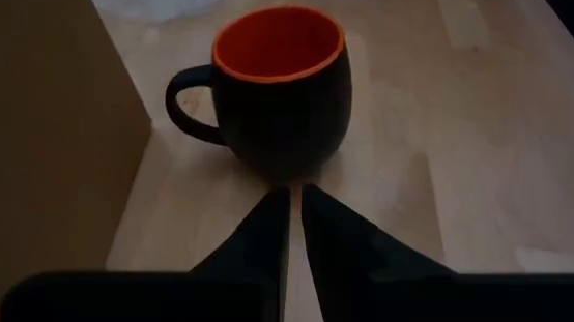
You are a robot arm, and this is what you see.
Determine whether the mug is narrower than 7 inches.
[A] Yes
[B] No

[A]

